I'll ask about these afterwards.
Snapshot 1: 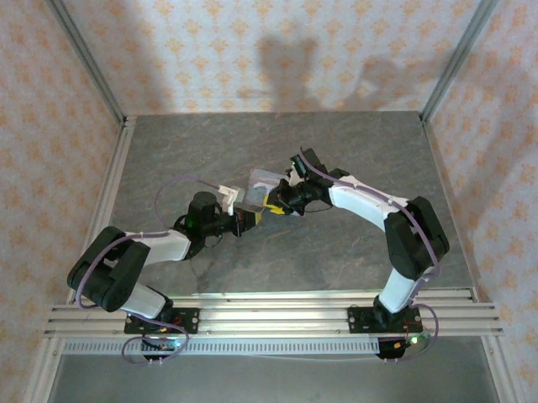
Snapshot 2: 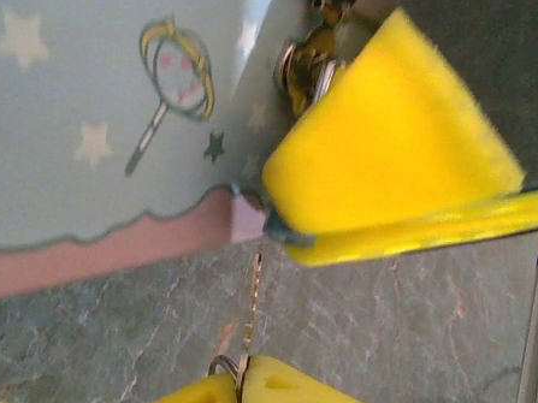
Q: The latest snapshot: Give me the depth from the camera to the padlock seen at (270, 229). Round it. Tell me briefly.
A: 0.10 metres.
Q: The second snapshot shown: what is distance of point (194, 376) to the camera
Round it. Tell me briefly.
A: 0.19 metres, roughly.
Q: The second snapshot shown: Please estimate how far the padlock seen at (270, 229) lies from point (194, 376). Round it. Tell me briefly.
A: Somewhere around 0.12 metres.
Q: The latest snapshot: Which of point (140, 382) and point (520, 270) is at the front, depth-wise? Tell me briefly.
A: Pretty sure it's point (140, 382).
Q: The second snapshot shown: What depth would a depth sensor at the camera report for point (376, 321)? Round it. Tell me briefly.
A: Somewhere near 0.29 metres.
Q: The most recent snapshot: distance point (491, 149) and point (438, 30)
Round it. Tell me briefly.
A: Roughly 0.02 metres in a straight line.
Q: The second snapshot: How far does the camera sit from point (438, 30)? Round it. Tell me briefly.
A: It's about 0.08 metres away.
